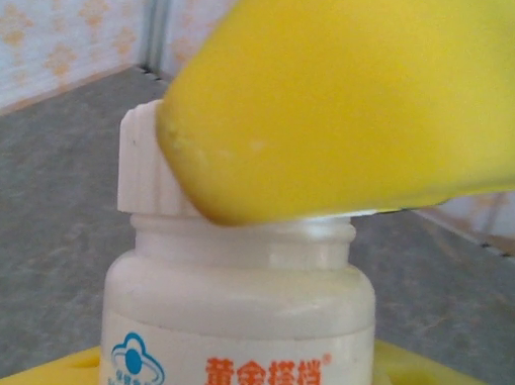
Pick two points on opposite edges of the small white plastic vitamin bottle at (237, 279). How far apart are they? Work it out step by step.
Actual size ≈ 4.1 cm
Edges: (108, 273), (372, 287)
Size in the image = sqrt((372 - 108)^2 + (287 - 273)^2) = 264 px
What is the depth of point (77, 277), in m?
0.370
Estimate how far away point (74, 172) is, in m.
0.474
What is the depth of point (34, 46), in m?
0.542
